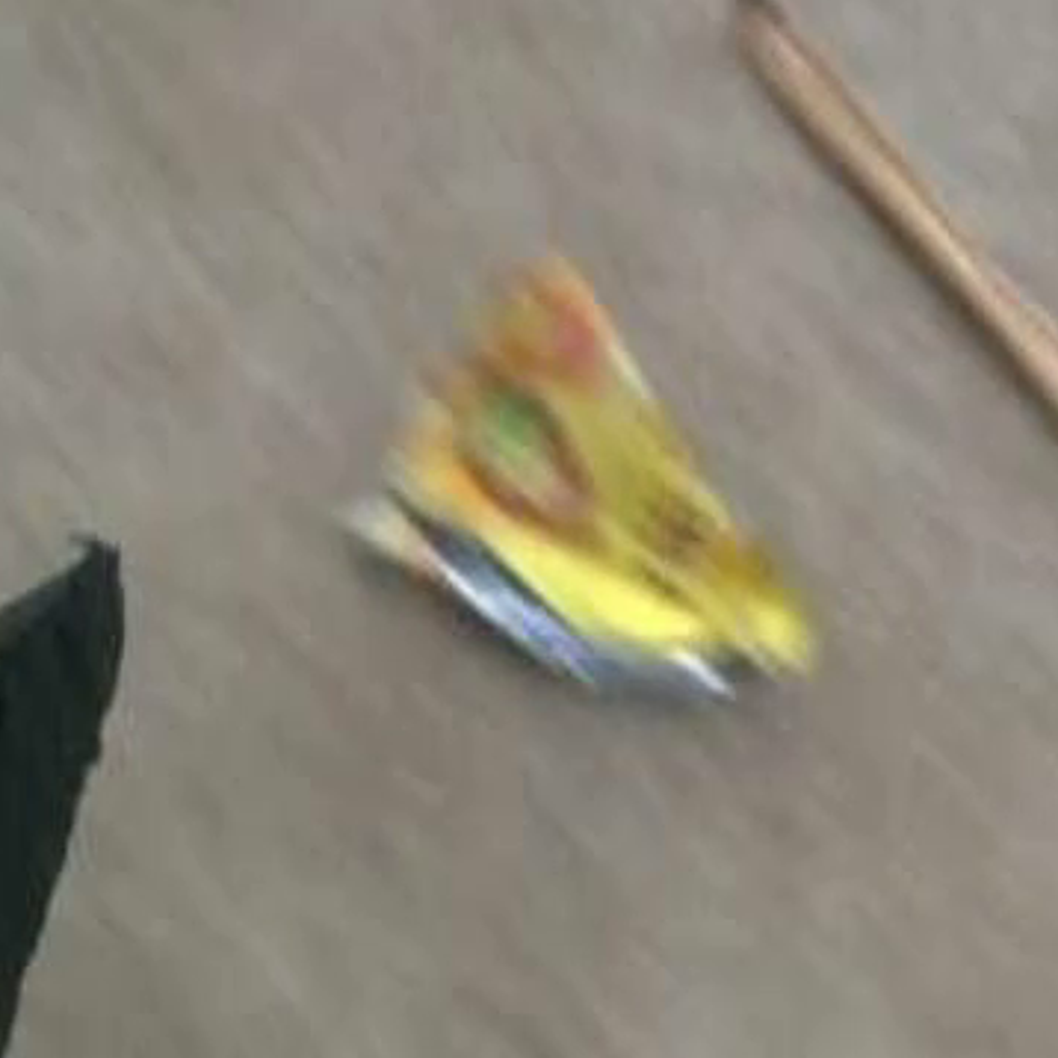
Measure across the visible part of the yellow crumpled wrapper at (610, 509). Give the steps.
Actual size ≈ 6.6 cm
Edges: (464, 610), (691, 455)
Size in pixels = √((691 - 464)² + (610 - 455)²) = 275 px
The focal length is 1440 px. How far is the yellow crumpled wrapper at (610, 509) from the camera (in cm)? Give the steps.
Depth = focal length × actual size / size in pixels = 1440 × 6.6 / 275 = 34.6 cm
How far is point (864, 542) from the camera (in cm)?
42.7
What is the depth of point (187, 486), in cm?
36.0
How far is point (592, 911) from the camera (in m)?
0.333
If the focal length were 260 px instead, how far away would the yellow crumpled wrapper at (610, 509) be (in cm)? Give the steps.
Depth = focal length × actual size / size in pixels = 260 × 6.6 / 275 = 6.2 cm
